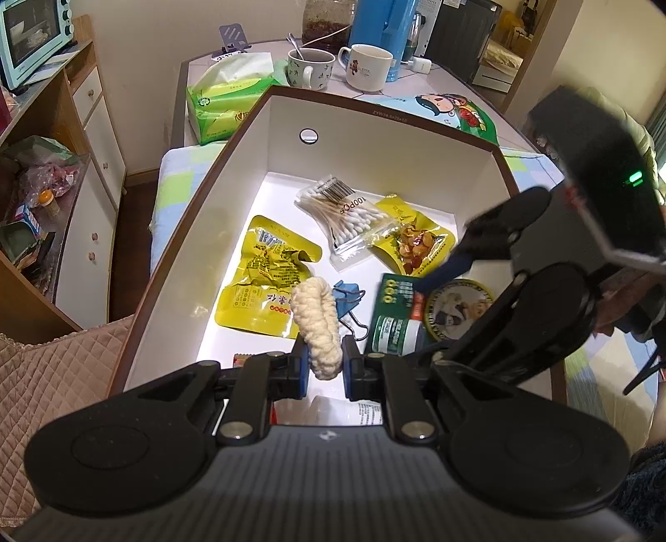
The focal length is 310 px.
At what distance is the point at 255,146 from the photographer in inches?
10.88

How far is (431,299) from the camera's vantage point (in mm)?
234

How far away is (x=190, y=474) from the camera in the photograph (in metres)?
0.04

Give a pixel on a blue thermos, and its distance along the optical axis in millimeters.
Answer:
[383,25], 487 millimeters

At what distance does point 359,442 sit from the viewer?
5.6 centimetres

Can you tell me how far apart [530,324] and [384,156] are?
24.9 centimetres

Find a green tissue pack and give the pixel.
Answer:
(225, 100)

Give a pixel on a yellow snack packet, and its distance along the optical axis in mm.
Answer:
(267, 278), 268 mm

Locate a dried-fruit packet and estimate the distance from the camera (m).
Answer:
(412, 241), 0.313 m

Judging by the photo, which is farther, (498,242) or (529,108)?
(529,108)

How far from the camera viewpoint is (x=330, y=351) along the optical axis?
13.1 cm

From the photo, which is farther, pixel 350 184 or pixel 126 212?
pixel 126 212

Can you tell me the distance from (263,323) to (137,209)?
124.4 centimetres

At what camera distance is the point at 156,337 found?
0.15m

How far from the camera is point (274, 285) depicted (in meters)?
0.27

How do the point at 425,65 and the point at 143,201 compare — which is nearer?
the point at 425,65

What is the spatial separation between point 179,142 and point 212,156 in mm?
87

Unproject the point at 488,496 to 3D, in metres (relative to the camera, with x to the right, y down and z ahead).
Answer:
(0.028, 0.040, 0.037)

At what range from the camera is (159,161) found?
49.43 inches

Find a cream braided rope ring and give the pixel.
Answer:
(317,324)

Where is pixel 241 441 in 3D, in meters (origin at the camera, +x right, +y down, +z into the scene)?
(-0.018, 0.036, 0.055)

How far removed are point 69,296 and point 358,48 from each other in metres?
0.90

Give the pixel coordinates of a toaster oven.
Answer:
[29,38]
